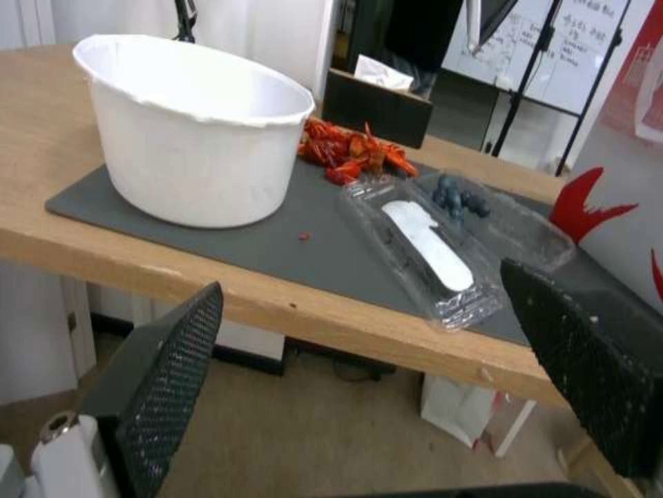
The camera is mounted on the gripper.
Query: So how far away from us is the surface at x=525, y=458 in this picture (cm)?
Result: ~124.0 centimetres.
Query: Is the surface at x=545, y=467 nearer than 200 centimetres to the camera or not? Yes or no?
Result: Yes.
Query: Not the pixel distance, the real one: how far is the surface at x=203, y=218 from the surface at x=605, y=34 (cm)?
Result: ~308.1 centimetres.
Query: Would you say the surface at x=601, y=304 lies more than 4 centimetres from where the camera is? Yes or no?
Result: Yes.
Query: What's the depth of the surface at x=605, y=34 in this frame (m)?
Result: ~2.329 metres.
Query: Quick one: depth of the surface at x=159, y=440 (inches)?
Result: ~3.0 inches.
